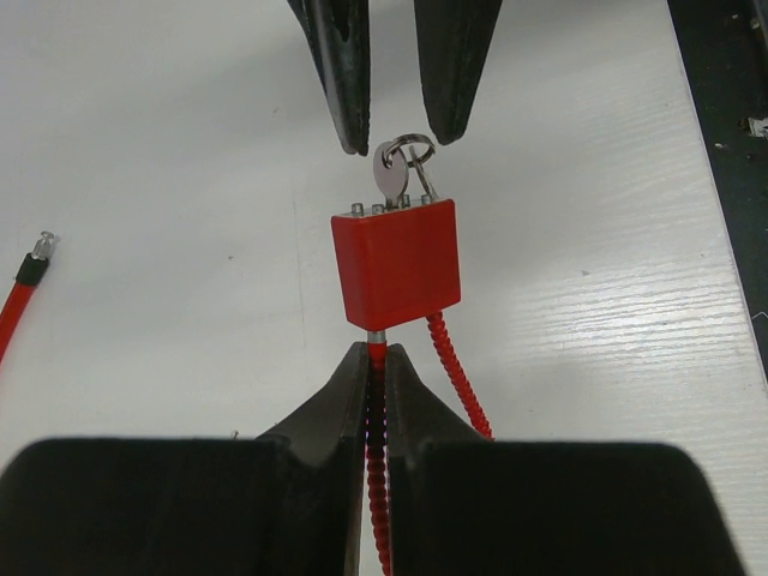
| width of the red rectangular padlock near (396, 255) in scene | 32 mm |
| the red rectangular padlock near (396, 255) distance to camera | 119 mm |
